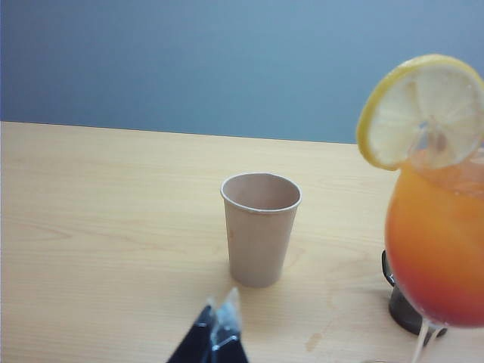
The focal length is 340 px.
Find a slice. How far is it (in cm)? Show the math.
Pixel: (420, 110)
Endpoints: (420, 57), (420, 150)
Size in the image = 150 - 57 = 93 px
Real size ≈ 4.0 cm
Depth = focal length · real size / size in the image = 340 · 4.0 / 93 = 14.6 cm
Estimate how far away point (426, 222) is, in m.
0.14
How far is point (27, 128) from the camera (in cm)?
71.6
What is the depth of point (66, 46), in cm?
66.2
